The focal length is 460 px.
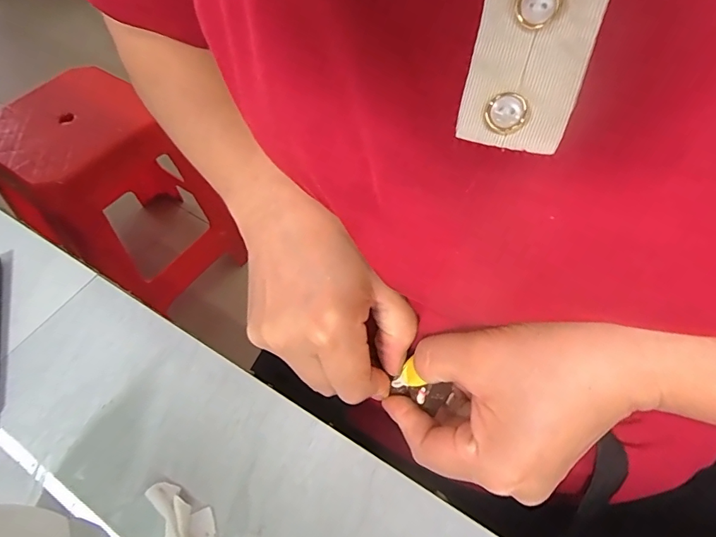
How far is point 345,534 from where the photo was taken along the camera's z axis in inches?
8.64

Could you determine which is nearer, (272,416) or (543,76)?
(543,76)

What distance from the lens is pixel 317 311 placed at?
0.196 metres

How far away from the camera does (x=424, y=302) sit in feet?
0.708

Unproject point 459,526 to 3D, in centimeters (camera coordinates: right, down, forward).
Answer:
(4.8, 12.3, 22.0)

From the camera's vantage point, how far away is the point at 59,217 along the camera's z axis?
2.653 ft

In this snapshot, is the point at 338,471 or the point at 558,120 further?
the point at 338,471

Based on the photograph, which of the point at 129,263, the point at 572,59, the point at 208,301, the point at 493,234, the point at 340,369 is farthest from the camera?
the point at 208,301

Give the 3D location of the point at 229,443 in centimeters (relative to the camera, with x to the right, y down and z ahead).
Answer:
(-6.9, 9.4, 24.5)

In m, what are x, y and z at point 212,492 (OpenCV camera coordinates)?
(-0.074, 0.113, 0.231)

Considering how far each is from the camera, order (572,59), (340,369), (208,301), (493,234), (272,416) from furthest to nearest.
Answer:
(208,301)
(272,416)
(340,369)
(493,234)
(572,59)

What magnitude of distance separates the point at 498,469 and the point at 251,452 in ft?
0.418

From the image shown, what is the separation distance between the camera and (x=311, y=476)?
0.773ft

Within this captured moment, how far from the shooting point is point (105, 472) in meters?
0.238

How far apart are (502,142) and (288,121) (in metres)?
0.085

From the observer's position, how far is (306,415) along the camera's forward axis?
0.254 metres

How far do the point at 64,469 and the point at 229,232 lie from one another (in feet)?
3.101

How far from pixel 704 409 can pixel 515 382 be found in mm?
68

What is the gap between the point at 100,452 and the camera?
0.802 feet

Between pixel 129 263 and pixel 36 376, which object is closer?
pixel 36 376

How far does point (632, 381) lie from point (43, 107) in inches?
42.46

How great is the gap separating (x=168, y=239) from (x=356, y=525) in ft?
4.365

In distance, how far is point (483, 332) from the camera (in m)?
0.205
